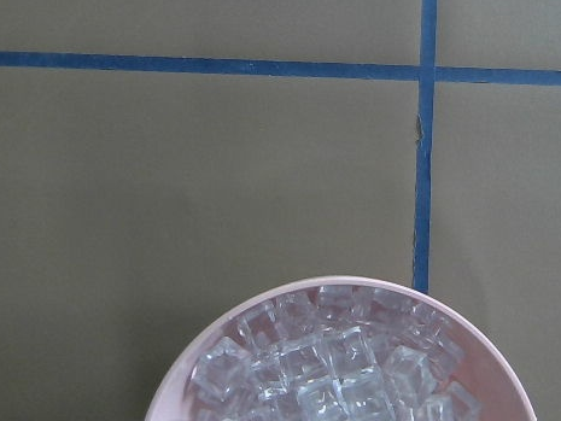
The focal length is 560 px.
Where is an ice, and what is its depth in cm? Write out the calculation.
Pixel: (407, 367)
Endpoints: (390, 383), (428, 369)
Apparent size = √((428 - 390)² + (383 - 369)²) = 40 px
Real size ≈ 2.3 cm
Distance from the camera = focal length · real size / apparent size = 560 · 2.3 / 40 = 32.2 cm
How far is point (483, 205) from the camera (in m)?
0.38
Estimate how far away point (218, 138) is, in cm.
37.4
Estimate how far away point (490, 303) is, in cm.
37.3
